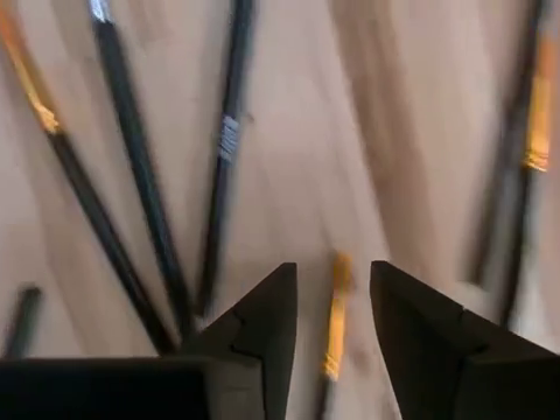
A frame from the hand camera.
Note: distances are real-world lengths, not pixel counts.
Q: distance between point x=149, y=270 and point x=327, y=128? Tell me briefly.
Answer: Estimated: 6.8 cm.
Where along the depth axis is point x=323, y=258, counting from the camera? Tell me briefly.
Answer: Depth: 11.5 cm.
Looking at this photo, what's the depth of point x=47, y=333? Answer in a sentence.
Answer: Point x=47, y=333 sits about 11.8 cm away.
Can you tell how far point x=327, y=128 is from the camera? Tell me briefly.
Answer: 11.3 cm or so.
